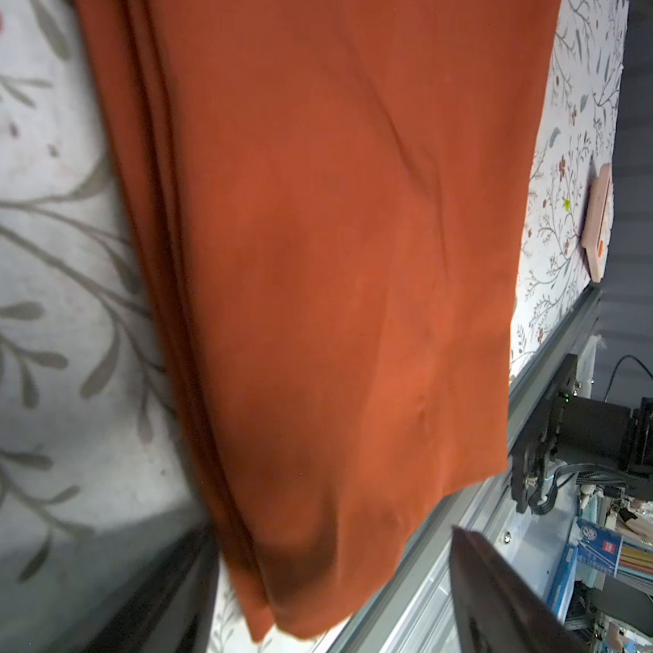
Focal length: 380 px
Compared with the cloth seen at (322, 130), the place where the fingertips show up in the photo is lower.
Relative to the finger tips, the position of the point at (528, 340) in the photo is higher.
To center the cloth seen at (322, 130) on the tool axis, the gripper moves 0.1cm to the left and 8.7cm up.
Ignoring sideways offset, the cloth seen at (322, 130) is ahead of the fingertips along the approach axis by 4.5cm.
